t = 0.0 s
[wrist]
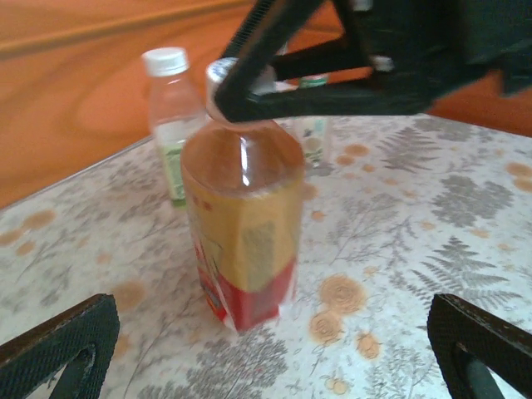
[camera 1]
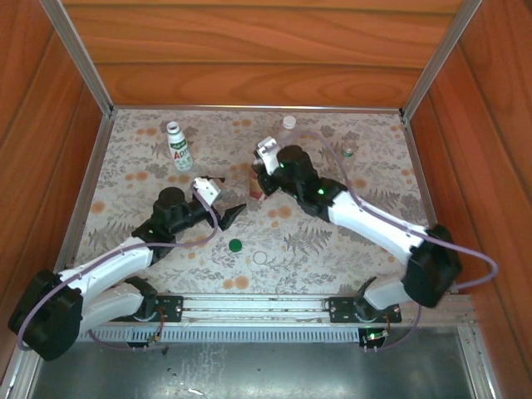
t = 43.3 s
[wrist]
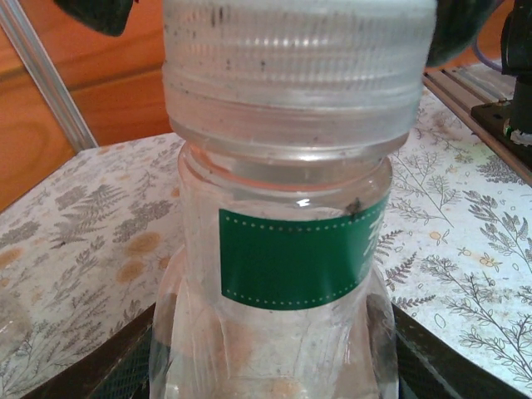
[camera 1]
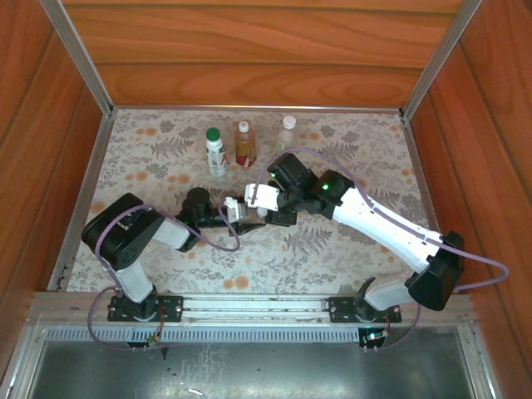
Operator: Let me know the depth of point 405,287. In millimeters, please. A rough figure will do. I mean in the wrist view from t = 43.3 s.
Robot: 234 millimeters.
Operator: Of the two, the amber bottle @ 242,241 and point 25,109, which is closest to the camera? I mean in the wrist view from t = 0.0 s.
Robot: The amber bottle @ 242,241.
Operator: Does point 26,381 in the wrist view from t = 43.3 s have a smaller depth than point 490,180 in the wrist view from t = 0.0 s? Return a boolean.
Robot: True
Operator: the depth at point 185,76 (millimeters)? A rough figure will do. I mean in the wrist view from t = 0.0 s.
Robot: 319 millimeters.
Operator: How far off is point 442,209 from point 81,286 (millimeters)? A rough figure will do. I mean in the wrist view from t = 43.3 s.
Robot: 354 millimeters.
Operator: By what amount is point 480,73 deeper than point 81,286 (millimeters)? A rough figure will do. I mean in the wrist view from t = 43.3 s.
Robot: 211 millimeters.
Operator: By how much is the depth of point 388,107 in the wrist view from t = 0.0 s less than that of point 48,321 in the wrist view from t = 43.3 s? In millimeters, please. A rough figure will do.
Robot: 171 millimeters.
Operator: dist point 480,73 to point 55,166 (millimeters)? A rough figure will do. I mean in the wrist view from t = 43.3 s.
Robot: 841 millimeters.
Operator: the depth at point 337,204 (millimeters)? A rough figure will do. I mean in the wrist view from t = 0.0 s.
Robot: 433 millimeters.
